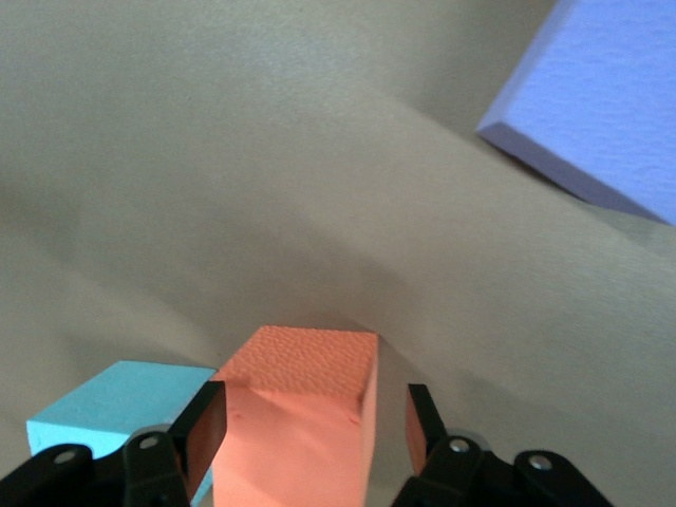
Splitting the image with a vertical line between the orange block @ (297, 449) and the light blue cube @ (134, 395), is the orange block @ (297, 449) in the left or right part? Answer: right
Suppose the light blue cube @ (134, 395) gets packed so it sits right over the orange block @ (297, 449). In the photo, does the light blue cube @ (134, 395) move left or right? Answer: right
